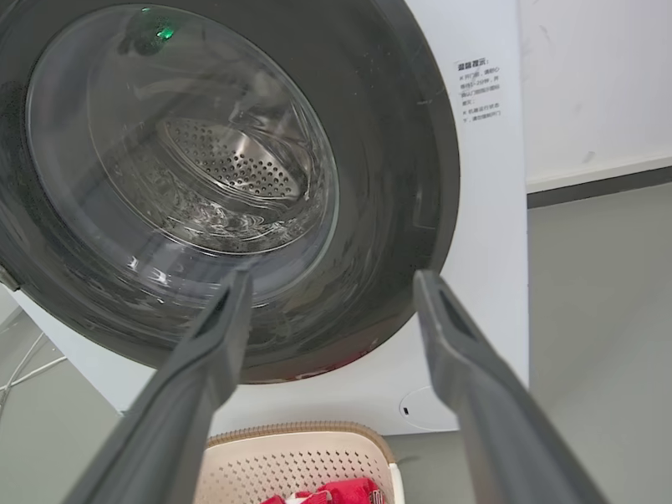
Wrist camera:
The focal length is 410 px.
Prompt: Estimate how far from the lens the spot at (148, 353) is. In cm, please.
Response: 47.6 cm

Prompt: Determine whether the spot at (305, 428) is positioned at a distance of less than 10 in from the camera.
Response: no

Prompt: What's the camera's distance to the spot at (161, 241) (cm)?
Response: 47.7 cm

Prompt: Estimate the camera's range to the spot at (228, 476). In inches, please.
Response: 21.9 in

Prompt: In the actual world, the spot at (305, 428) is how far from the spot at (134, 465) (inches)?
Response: 19.3 in

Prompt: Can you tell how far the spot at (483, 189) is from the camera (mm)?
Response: 360 mm

